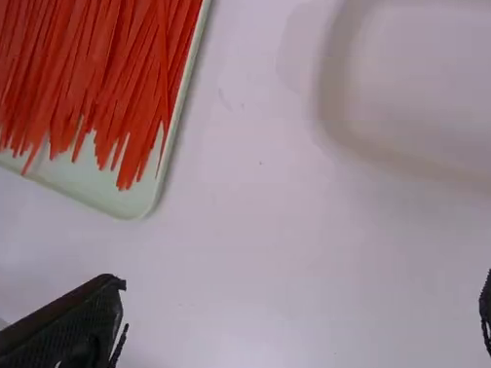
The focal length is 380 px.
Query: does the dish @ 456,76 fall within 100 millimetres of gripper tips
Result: no
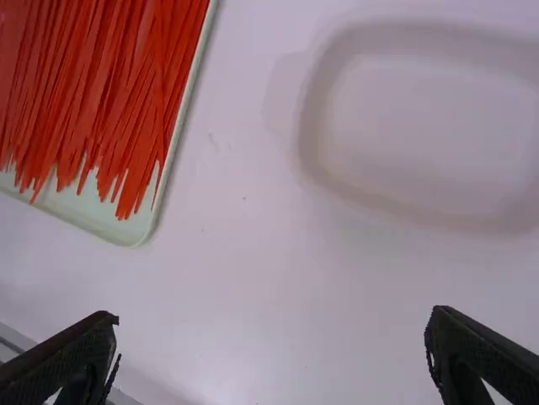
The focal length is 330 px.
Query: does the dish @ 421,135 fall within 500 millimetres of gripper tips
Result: yes
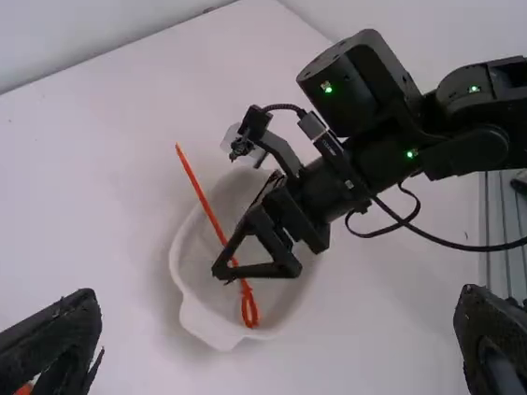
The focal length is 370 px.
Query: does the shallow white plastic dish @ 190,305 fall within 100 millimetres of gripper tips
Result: no
